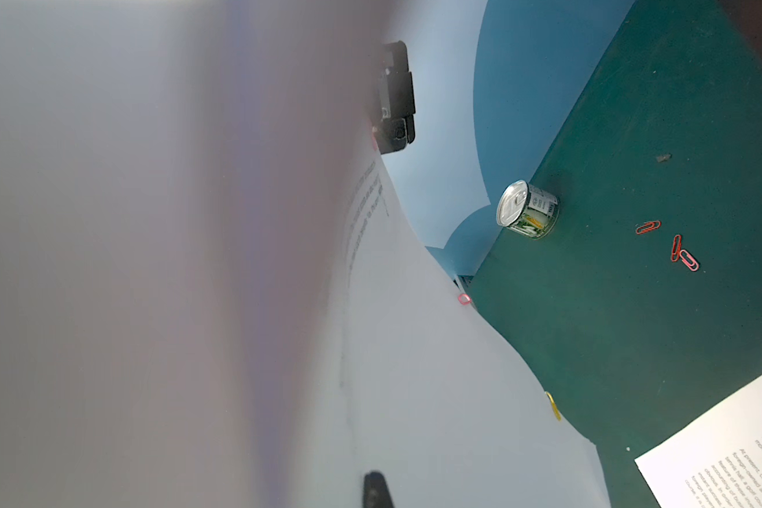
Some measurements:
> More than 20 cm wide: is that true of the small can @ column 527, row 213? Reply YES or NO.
NO.
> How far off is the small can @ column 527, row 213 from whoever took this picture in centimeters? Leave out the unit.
61.2
